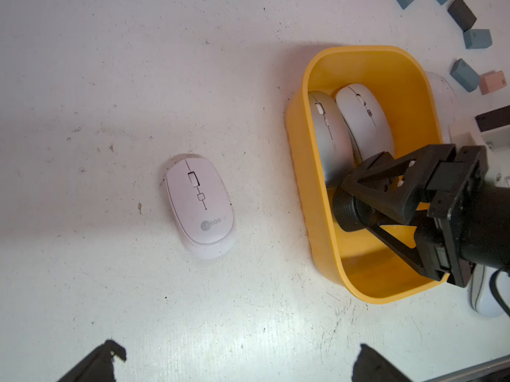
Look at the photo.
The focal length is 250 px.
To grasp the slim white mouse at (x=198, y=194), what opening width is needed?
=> 2.2 in
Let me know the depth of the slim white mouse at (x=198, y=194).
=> 9.7 in
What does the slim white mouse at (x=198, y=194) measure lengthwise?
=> 3.9 in
